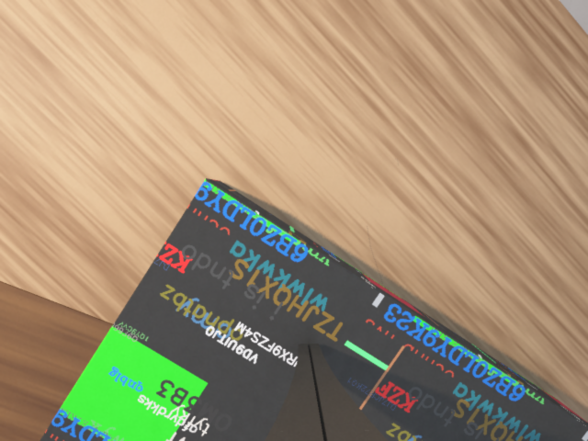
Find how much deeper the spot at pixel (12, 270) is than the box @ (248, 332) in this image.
1.3 inches
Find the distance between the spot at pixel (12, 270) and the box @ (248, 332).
5.8 inches
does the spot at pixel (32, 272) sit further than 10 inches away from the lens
Nope
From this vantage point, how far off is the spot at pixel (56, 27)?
7.3 inches
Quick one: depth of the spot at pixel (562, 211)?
8.0 inches
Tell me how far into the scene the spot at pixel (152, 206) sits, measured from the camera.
7.7 inches
